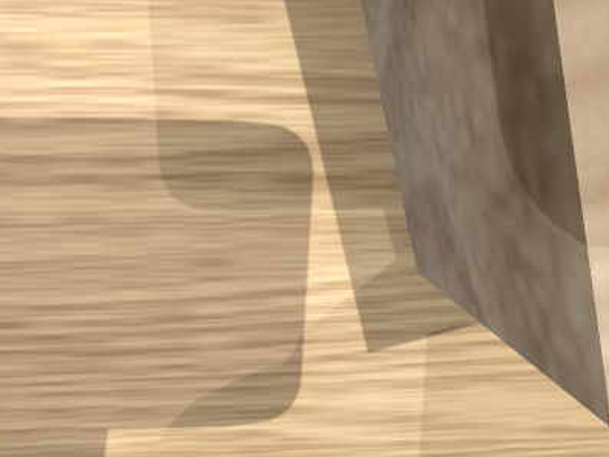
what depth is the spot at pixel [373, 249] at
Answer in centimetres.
9
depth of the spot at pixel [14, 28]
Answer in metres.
0.08
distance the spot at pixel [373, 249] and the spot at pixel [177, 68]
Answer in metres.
0.04
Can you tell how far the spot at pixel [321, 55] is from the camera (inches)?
3
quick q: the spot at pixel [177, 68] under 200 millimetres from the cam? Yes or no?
Yes.
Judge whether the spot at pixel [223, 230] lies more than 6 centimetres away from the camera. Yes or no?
Yes.
